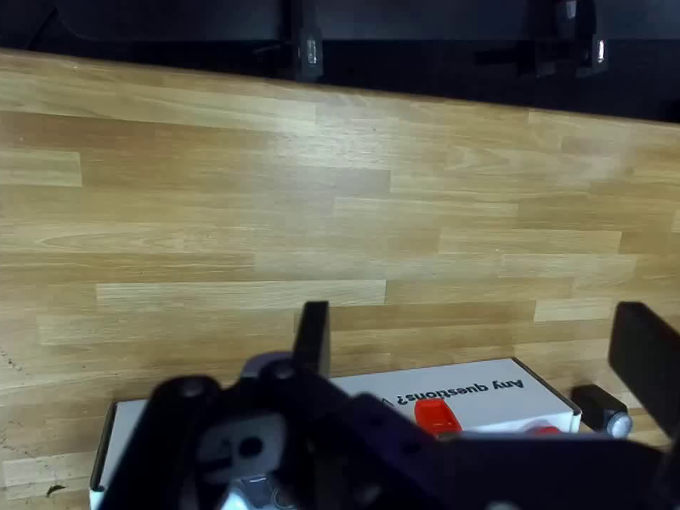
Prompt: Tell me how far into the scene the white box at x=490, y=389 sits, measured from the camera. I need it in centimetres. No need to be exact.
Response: 53

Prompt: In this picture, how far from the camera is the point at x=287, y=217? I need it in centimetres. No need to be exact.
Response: 48

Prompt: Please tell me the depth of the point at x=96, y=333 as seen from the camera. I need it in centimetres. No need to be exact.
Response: 47

